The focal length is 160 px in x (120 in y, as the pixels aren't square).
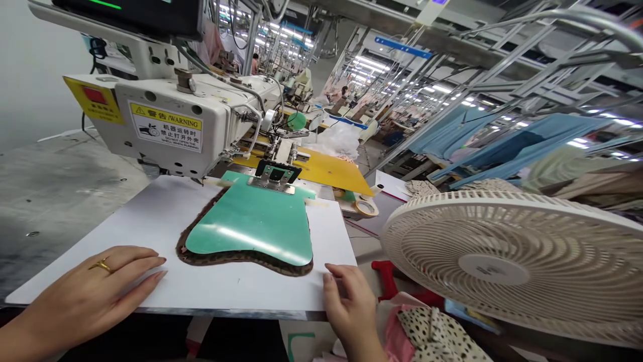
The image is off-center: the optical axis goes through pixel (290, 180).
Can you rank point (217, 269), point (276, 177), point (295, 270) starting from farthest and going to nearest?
point (276, 177) > point (295, 270) > point (217, 269)

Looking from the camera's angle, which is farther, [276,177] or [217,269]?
[276,177]

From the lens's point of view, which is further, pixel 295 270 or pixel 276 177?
pixel 276 177

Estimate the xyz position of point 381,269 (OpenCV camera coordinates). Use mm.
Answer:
(664, 863, 1143)

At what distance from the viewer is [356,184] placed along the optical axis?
2.100ft

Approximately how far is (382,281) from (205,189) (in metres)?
1.465

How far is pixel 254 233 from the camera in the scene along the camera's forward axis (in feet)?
0.911

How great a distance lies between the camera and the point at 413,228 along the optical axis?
1.081 feet

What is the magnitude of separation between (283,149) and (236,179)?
0.598 feet

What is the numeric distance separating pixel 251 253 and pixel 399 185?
54.68 inches

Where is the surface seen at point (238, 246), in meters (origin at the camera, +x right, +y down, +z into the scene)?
(-0.084, 0.143, 0.255)

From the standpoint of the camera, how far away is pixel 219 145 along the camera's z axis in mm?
230

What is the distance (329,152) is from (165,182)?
785 millimetres

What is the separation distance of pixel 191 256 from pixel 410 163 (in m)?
4.475

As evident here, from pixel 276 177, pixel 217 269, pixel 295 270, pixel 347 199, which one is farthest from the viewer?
pixel 347 199

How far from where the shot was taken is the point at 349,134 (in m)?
0.858

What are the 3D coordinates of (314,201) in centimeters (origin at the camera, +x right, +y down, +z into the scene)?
(6.4, 7.6, 41.4)

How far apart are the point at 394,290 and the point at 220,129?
1.507 meters

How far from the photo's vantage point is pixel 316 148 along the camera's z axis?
0.886 metres

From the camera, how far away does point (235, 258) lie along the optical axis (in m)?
0.265

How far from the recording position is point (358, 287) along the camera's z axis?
0.773ft

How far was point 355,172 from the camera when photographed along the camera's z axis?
2.378ft
